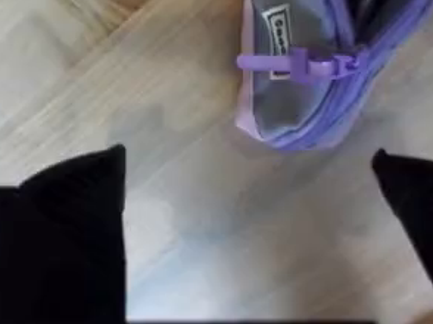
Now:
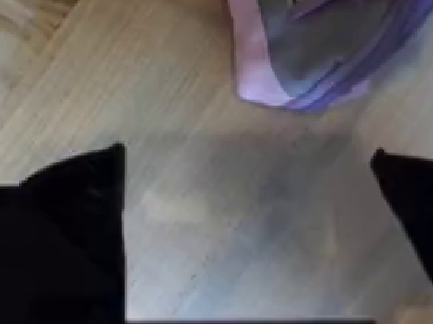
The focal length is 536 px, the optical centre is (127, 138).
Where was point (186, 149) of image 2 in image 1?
[192, 149]
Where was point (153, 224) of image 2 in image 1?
[153, 197]
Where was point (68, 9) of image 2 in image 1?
[129, 14]
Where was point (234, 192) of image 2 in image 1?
[220, 190]
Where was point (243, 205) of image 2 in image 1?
[223, 201]
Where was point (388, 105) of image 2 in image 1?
[356, 157]
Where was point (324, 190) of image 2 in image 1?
[287, 207]
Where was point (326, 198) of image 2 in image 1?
[286, 212]
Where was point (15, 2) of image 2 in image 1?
out of view
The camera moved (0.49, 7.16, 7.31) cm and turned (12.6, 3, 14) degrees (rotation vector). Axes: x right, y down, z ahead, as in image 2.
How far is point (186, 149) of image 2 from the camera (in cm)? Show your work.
In image 1: (192, 149)
Lens distortion: small
Corrected for the turn = (192, 149) rotated by (-12.6, -3, -14) degrees = (180, 255)
Disparity in y = 255 - 149 = 106 px
Pixels from centre = 255 - 138 = 117 px
Depth = (focal length * move down - pixels from centre * move ahead) / disparity = (536 * 7.16 - 117 * 7.31) / 106 = (3837.76 - 855.27) / 106 = 2982.49 / 106 = 28.1 cm
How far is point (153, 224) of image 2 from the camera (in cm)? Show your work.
In image 1: (153, 197)
Lens distortion: small
Corrected for the turn = (153, 197) rotated by (-12.6, -3, -14) degrees = (155, 315)
Disparity in y = 315 - 224 = 91 px
Pixels from centre = 315 - 138 = 177 px
Depth = (focal length * move down - pixels from centre * move ahead) / disparity = (536 * 7.16 - 177 * 7.31) / 91 = (3837.76 - 1293.87) / 91 = 2543.89 / 91 = 28.0 cm
